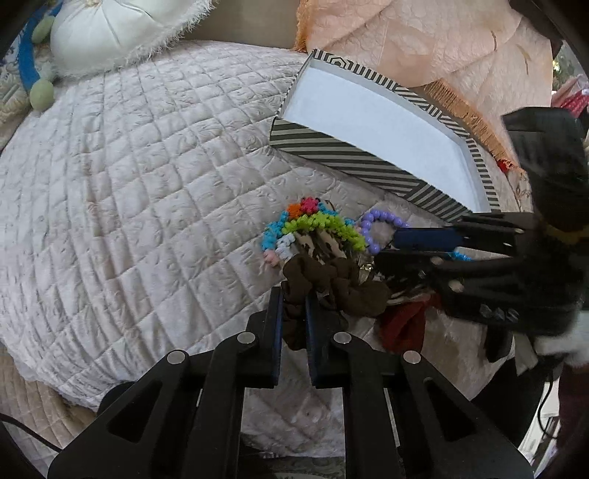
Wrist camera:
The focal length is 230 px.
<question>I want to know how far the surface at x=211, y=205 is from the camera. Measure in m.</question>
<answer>The depth is 0.163 metres.</answer>
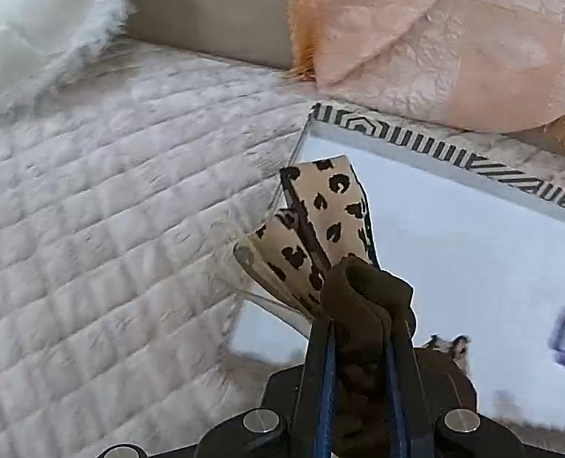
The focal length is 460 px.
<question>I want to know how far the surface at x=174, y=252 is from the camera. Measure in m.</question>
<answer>The depth is 0.320 metres.</answer>
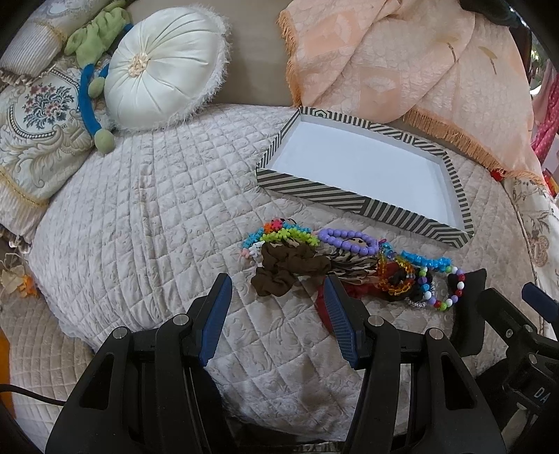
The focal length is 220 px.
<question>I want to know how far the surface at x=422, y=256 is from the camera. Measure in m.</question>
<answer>The depth is 0.234 metres.</answer>
